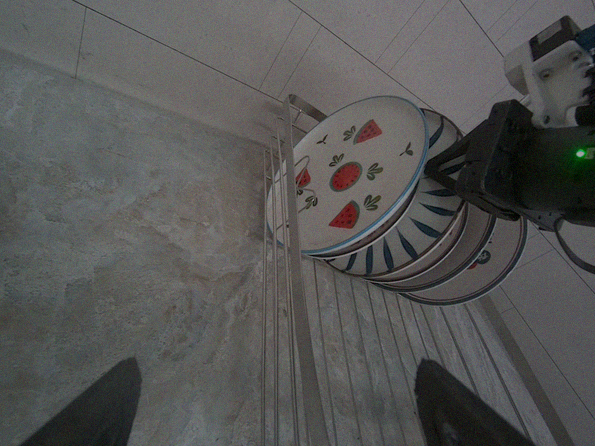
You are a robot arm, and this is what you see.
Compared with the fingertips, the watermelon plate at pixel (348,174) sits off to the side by 8.3 centimetres right.
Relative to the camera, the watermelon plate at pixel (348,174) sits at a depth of 32.6 centimetres.
